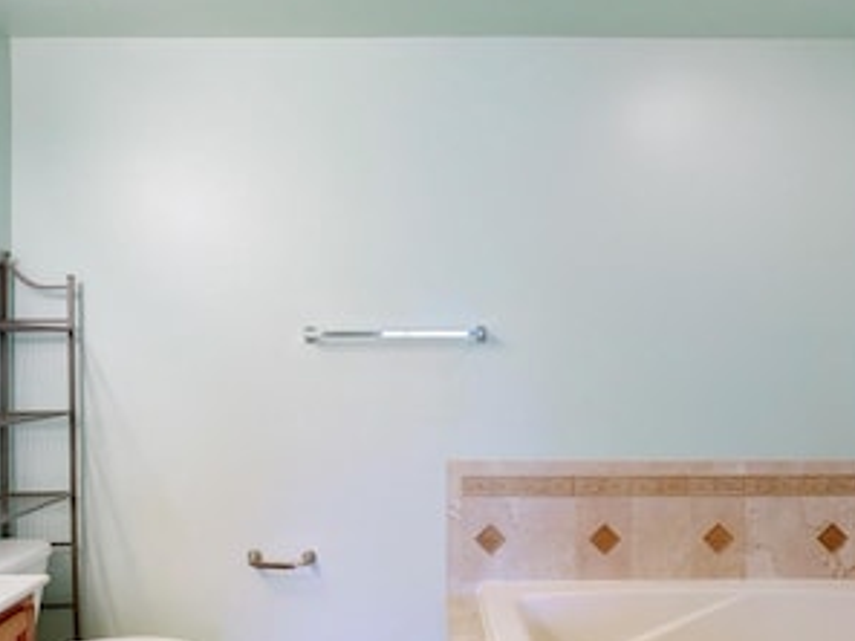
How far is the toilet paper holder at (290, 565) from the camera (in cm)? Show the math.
Endpoints: (245, 560), (318, 560)
Real span ≈ 23.7 cm
Apparent span = 318 − 245 = 73 px
Focal length ≈ 690 px
Distance = focal length × real span ÷ apparent span = 690 × 23.7 ÷ 73 = 224.0 cm
